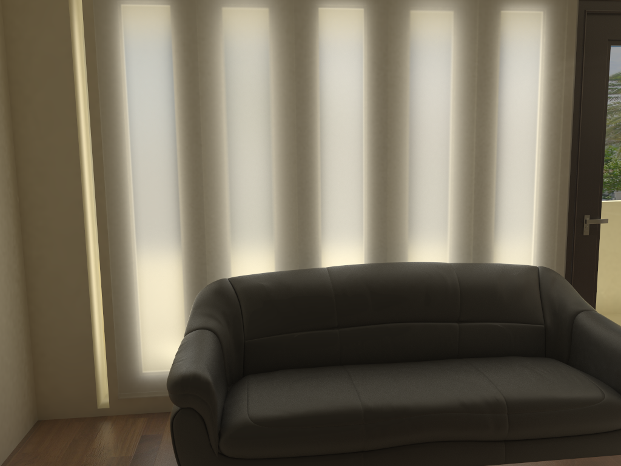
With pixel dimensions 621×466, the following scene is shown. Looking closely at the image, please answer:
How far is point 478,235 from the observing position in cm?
337

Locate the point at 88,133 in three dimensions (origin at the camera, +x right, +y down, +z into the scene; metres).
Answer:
(-1.34, -0.60, 3.24)

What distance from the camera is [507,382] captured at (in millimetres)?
2540

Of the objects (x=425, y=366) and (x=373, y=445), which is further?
(x=425, y=366)

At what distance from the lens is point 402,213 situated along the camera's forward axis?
330 centimetres

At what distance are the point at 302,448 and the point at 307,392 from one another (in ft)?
0.82

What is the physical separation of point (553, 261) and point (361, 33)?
6.13 feet

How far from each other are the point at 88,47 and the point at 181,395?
199cm

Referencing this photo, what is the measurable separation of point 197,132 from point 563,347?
239cm

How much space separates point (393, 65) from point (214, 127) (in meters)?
1.11

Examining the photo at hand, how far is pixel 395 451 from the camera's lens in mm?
2377

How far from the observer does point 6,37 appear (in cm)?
293

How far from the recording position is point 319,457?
92.3 inches

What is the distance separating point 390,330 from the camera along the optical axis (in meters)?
2.92

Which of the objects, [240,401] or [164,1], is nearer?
[240,401]

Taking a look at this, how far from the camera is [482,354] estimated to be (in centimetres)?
299

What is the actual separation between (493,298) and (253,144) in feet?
5.31

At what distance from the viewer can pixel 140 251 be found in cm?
315

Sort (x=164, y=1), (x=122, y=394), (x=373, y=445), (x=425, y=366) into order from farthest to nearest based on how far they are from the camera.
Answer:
(x=122, y=394) → (x=164, y=1) → (x=425, y=366) → (x=373, y=445)

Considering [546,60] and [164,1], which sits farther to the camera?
[546,60]

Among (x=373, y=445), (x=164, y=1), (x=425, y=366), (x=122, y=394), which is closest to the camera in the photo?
(x=373, y=445)

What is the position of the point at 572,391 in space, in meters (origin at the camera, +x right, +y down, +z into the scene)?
(1.21, 0.73, 2.49)

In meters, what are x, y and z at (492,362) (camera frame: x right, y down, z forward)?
(0.95, 0.68, 2.81)
